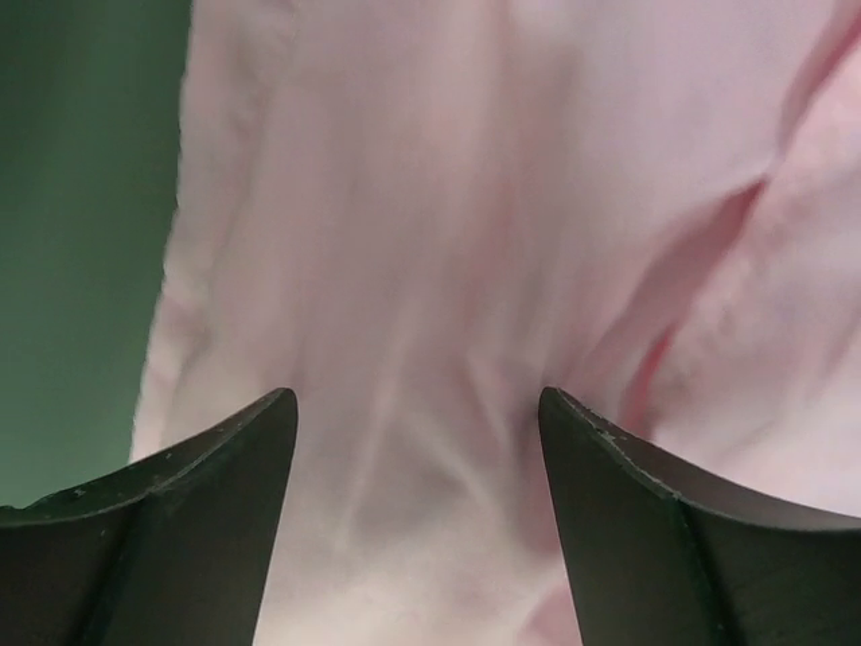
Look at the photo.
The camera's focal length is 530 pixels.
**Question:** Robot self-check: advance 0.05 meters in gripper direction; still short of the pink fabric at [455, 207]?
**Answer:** no

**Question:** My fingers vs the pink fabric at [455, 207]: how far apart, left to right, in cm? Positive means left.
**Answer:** -1.0

